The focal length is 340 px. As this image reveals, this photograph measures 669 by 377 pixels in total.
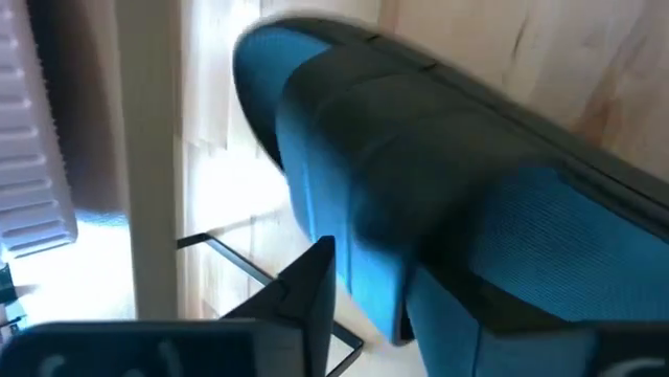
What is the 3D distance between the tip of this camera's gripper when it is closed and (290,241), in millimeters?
165

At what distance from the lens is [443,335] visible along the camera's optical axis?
0.235 feet

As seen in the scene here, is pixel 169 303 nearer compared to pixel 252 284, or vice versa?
pixel 169 303

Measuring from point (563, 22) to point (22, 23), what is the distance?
0.176 metres

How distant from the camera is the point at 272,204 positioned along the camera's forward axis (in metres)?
0.274

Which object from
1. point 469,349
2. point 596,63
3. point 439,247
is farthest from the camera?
point 596,63

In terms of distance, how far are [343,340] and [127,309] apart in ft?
0.597

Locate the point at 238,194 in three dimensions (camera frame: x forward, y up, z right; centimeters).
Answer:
(30.0, -0.2, -8.7)

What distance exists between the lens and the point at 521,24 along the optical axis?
5.87 inches

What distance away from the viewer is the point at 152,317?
0.301ft

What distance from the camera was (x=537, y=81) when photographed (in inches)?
5.83

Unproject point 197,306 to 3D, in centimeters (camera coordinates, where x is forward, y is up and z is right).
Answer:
(38.7, -13.1, -16.1)

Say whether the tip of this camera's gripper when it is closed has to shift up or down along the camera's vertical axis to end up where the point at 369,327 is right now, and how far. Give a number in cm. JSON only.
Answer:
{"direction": "down", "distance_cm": 7.1}

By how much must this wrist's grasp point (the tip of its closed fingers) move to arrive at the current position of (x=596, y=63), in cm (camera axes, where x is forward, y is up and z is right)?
(2.6, 7.1, 9.4)

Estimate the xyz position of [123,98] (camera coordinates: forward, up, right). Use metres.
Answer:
(0.068, 0.019, -0.043)

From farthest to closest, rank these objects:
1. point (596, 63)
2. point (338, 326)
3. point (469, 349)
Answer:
point (338, 326), point (596, 63), point (469, 349)

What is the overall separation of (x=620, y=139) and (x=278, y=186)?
0.208 metres

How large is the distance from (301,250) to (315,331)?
7.82 inches

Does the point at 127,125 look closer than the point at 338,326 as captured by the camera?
Yes

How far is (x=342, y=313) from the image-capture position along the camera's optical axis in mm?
240

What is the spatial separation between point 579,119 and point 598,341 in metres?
0.137

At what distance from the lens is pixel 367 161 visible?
93 millimetres

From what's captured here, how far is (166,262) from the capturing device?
0.089 meters

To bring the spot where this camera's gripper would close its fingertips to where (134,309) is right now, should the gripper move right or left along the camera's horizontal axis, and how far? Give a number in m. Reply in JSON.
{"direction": "left", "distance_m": 0.063}

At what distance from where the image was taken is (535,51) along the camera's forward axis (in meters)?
0.147

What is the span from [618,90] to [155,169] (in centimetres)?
16.6
